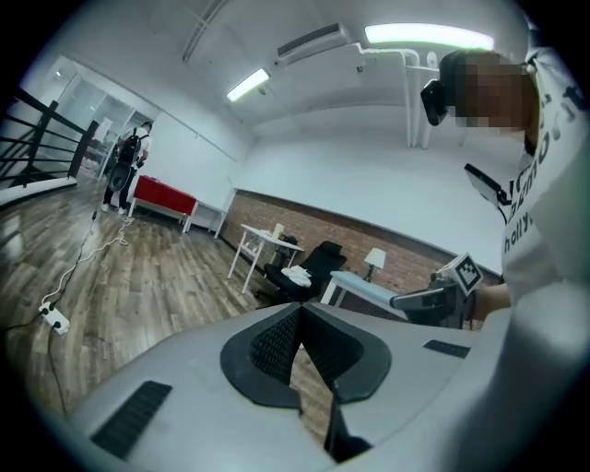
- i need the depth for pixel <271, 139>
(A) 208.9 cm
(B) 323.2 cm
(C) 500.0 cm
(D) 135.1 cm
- (B)
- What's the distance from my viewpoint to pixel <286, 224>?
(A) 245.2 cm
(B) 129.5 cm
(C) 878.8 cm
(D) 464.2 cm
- (A)
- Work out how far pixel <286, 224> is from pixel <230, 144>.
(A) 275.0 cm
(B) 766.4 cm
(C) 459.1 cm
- (A)
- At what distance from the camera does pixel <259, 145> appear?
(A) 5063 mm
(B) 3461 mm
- (B)
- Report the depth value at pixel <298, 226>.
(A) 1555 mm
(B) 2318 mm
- (B)
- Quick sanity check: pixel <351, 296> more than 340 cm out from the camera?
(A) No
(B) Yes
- (A)
